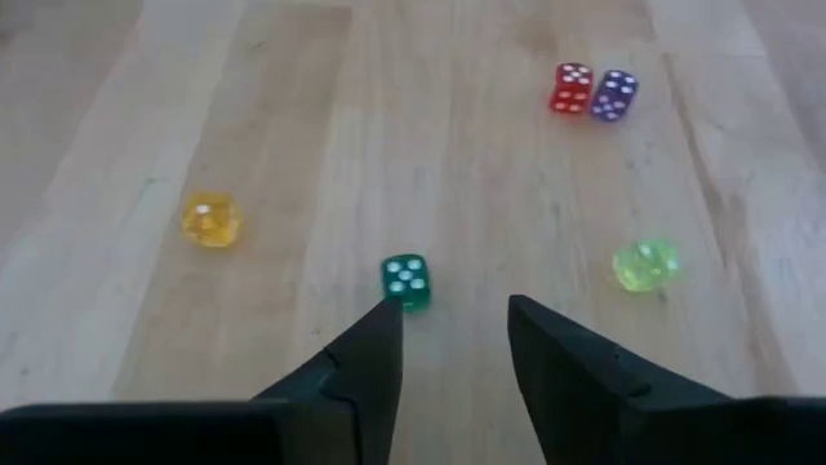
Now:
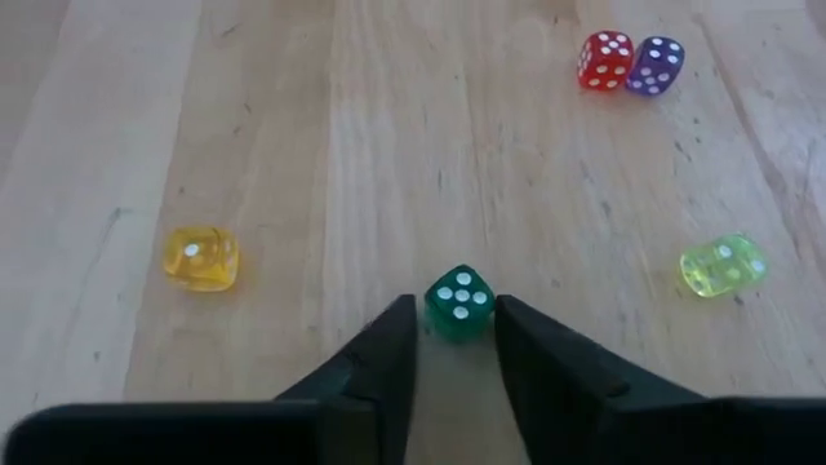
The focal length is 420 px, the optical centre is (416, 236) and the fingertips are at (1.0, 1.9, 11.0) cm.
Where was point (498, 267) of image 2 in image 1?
[454, 252]
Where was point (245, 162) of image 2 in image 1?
[257, 150]
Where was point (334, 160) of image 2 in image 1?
[331, 155]
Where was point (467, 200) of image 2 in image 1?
[439, 196]
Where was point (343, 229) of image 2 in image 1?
[331, 210]
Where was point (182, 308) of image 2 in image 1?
[190, 257]
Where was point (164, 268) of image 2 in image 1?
[181, 223]
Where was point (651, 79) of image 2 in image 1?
[608, 106]
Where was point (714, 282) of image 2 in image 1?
[640, 279]
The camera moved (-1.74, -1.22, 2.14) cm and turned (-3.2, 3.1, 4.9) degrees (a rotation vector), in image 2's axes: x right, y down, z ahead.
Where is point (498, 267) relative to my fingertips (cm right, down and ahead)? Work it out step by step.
Same point in image 1: (454, 252)
Lens distortion: small
With the camera's turn undone = (454, 252) rotated by (3.2, -3.1, -4.9) degrees = (431, 226)
Shift in x = 431 - 498 = -67 px
Pixels from centre = 431 - 416 = 15 px
Depth = (focal length * move right - pixels from centre * move ahead) / shift = (420 * (-1.74) - 15 * 2.14) / (-67) = (-730.8 - 32.1) / (-67) = -762.9 / (-67) = 11.4 cm
Right of the camera = (x - centre x) * depth / focal length = (498 - 416) * 11.4 / 420 = 2.2 cm
Down from the camera = (y - centre y) * depth / focal length = (267 - 236) * 11.4 / 420 = 0.8 cm
From the fingertips = (right, down, depth) - fingertips = (2.2, 0.8, 11.4) - (1.0, 1.9, 11.0) = (1.2, -1.1, 0.4) cm
Between the fingers? maybe
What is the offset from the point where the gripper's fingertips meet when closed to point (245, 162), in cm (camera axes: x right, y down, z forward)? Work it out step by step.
Same point in image 1: (257, 150)
Lens distortion: small
With the camera's turn undone = (257, 150) rotated by (3.2, -3.1, -4.9) degrees = (220, 138)
Shift in x = 220 - 245 = -25 px
Pixels from centre = 220 - 416 = -196 px
Depth = (focal length * move right - pixels from centre * move ahead) / shift = (420 * (-1.74) - (-196) * 2.14) / (-25) = (-730.8 - (-419.44)) / (-25) = -311.36 / (-25) = 12.5 cm
Right of the camera = (x - centre x) * depth / focal length = (245 - 416) * 12.5 / 420 = -5.1 cm
Down from the camera = (y - centre y) * depth / focal length = (162 - 236) * 12.5 / 420 = -2.2 cm
From the fingertips = (right, down, depth) - fingertips = (-5.1, -2.2, 12.5) - (1.0, 1.9, 11.0) = (-6.1, -4.1, 1.5) cm
Between the fingers? no
